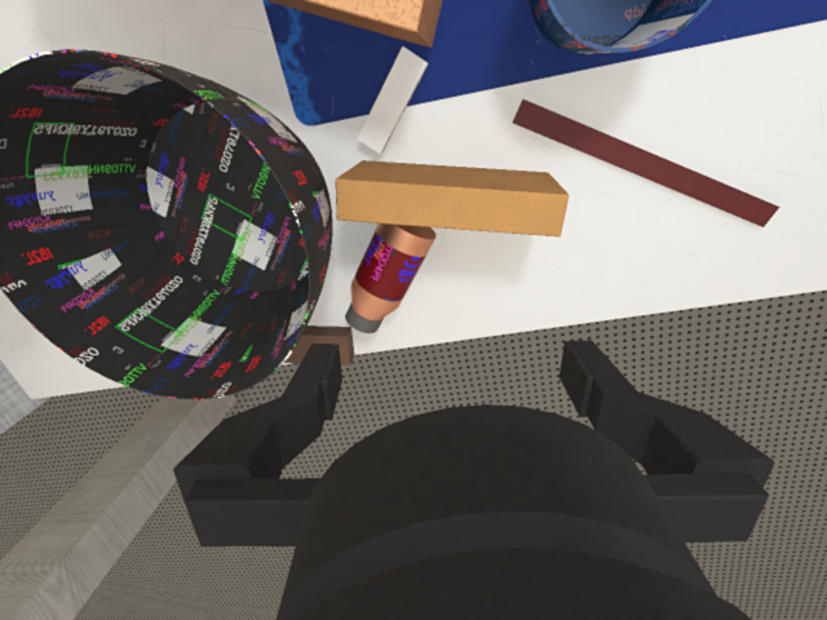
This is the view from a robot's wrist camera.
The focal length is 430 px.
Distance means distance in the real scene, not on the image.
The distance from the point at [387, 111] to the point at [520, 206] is 118 millimeters.
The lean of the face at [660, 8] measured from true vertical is 3°.
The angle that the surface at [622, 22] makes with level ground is 0°.
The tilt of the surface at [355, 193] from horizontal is 0°.
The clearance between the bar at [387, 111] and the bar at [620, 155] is 67 millimeters.
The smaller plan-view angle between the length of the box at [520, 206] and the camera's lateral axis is 3°.
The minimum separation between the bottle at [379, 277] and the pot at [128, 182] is 24 millimeters.
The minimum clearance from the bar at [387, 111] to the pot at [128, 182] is 34 millimeters.
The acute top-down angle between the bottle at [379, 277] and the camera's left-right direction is 64°.
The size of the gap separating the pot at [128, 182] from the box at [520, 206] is 7 millimeters.
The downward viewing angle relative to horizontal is 62°.
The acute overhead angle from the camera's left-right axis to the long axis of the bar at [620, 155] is 20°.
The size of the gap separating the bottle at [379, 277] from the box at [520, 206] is 6 millimeters.
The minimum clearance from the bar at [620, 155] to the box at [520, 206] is 20 millimeters.
